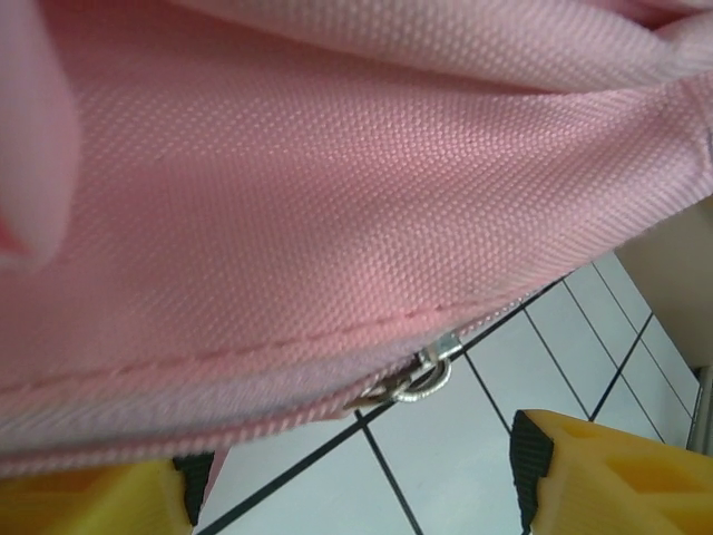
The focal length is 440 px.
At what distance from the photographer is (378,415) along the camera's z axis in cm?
21.8

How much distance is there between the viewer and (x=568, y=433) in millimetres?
78

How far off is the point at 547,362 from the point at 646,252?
37.4cm

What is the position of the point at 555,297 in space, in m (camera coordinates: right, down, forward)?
(0.183, 0.025, 0.401)

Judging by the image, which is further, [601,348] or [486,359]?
[601,348]

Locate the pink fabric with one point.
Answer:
[334, 190]

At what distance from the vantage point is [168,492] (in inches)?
2.93

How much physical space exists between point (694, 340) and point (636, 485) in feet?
2.165

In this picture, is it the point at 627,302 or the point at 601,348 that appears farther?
the point at 627,302

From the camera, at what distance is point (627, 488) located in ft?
0.203

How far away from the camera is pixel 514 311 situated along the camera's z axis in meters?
0.343

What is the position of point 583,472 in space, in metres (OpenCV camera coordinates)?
(0.035, 0.031, 0.067)

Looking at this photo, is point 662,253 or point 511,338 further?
point 662,253

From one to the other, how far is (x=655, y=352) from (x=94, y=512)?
1.892 ft

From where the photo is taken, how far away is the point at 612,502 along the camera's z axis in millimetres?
60

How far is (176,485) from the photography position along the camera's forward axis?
0.078 metres

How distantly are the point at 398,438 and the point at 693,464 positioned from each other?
0.533ft

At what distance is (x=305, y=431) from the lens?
0.625 ft
